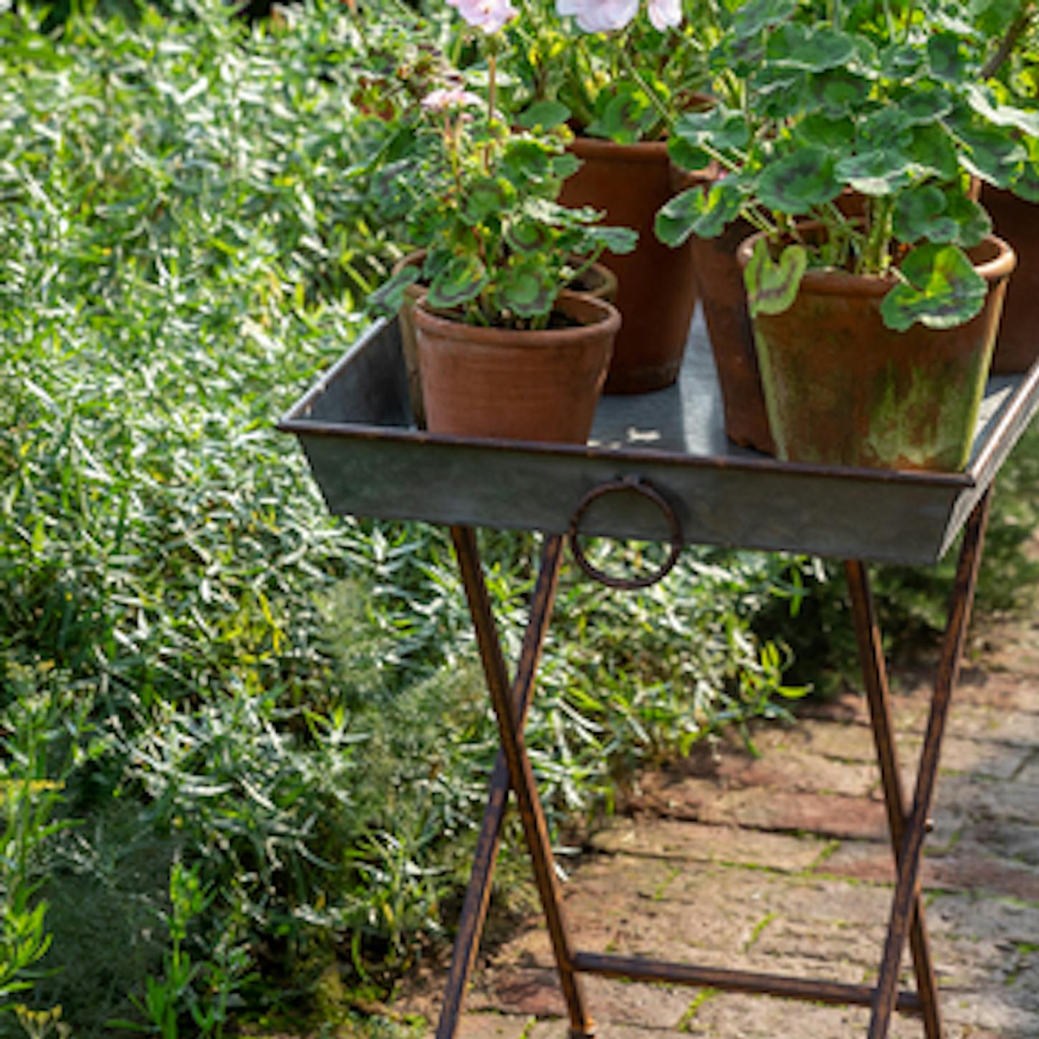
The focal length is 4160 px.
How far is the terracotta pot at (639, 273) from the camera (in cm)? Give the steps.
Endpoints: (614, 142), (642, 394)
Real size ≈ 32.9 cm
Apparent size = sqrt((642 - 614)^2 + (394 - 142)^2) = 254 px
Distance from the camera = focal length * real size / apparent size = 4160 * 32.9 / 254 = 538.8 cm
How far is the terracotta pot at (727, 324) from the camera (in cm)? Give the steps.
Endpoints: (735, 222), (760, 454)
Real size ≈ 28.3 cm
Apparent size = sqrt((760 - 735)^2 + (454 - 222)^2) = 233 px
Distance from the camera = focal length * real size / apparent size = 4160 * 28.3 / 233 = 505.3 cm
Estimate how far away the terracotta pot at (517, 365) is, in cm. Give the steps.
Endpoints: (414, 325), (620, 325)
Real size ≈ 23.7 cm
Apparent size = 620 - 414 = 206 px
Distance from the camera = focal length * real size / apparent size = 4160 * 23.7 / 206 = 478.6 cm
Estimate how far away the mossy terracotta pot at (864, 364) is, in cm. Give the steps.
Endpoints: (751, 324), (999, 324)
Real size ≈ 27.5 cm
Apparent size = 999 - 751 = 248 px
Distance from the camera = focal length * real size / apparent size = 4160 * 27.5 / 248 = 461.3 cm
